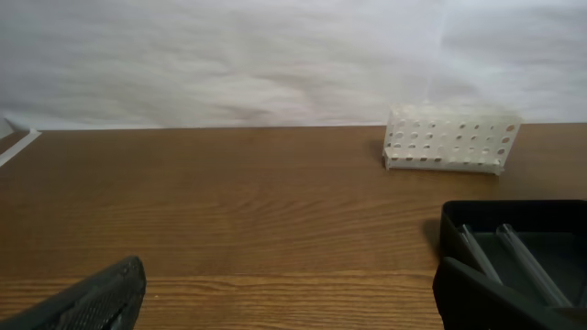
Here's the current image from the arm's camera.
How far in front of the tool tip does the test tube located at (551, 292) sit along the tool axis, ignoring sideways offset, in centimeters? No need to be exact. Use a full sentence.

Along the tool axis, the test tube located at (551, 292) sits beyond the tool tip by 13 centimeters.

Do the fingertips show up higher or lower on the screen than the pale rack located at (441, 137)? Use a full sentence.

The fingertips are lower in the frame.

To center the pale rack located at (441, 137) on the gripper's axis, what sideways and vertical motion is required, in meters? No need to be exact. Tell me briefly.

Shift 0.22 meters right and 0.09 meters down.

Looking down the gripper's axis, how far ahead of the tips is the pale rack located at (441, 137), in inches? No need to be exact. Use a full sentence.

For the fingertips to be even with the pale rack located at (441, 137), the arm must advance 14 inches.

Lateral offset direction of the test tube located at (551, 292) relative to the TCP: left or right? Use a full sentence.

Measured against the claw, the test tube located at (551, 292) lies right.

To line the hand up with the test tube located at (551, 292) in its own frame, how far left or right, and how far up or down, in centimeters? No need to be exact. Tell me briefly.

It's 25 centimeters right and 16 centimeters down.

